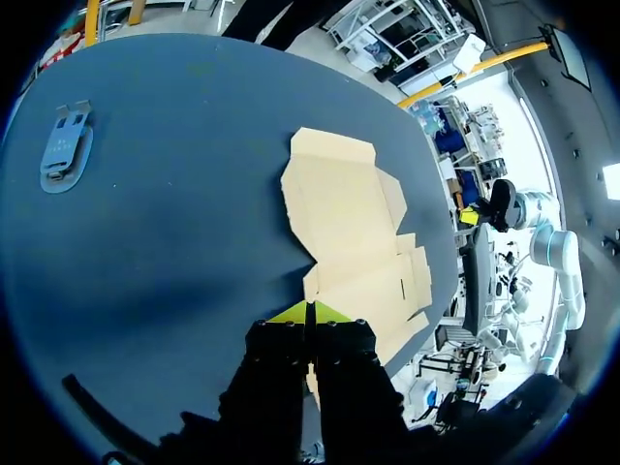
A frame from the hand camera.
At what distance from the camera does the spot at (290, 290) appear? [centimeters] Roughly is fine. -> 22
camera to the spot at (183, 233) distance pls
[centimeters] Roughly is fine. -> 16
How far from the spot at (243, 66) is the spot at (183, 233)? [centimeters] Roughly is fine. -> 27
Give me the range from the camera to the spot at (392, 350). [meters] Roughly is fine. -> 0.30
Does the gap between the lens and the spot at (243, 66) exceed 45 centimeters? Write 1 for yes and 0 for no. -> 0
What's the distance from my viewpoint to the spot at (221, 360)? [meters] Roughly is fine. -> 0.16
